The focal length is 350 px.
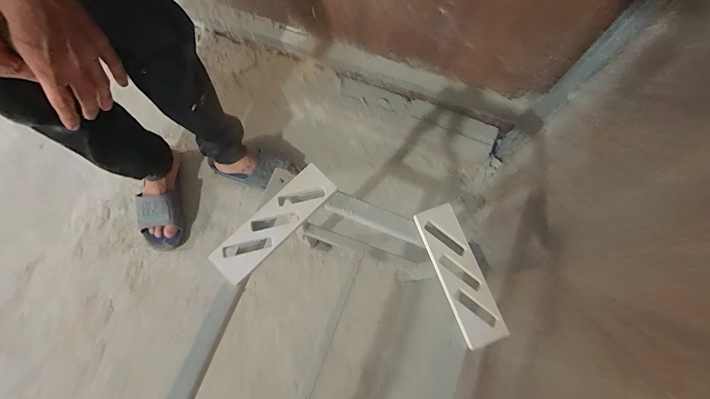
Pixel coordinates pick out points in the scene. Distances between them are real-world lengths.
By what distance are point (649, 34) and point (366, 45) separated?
1.564 feet

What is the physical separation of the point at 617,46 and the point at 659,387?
0.439 m

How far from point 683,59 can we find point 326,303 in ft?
2.327

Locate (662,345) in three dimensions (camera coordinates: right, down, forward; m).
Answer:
(0.210, 0.100, 0.238)

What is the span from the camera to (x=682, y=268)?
247mm

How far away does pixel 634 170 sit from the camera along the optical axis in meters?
0.354

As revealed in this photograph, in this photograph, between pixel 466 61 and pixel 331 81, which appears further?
pixel 331 81

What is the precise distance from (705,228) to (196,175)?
919 mm

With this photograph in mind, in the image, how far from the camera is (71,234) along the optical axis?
2.745 feet

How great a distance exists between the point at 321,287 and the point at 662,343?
0.652m

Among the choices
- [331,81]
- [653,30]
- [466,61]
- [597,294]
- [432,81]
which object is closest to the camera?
[597,294]

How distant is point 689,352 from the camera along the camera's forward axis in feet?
0.721

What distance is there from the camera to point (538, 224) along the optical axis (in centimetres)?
51.3

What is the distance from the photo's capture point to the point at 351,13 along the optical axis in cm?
66.9

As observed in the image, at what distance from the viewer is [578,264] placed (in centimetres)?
38.4

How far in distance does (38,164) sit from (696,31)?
4.175 ft

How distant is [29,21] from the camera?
1.062 ft

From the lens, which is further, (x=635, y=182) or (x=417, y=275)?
(x=417, y=275)

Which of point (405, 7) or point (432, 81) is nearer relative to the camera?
point (405, 7)

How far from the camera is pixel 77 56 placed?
0.365 meters

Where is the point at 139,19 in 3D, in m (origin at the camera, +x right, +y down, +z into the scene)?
(-0.306, -0.256, 0.497)

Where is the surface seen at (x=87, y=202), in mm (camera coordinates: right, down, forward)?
(-660, 8, 862)

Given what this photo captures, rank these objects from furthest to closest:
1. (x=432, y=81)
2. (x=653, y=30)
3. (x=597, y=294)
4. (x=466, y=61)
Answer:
1. (x=432, y=81)
2. (x=466, y=61)
3. (x=653, y=30)
4. (x=597, y=294)
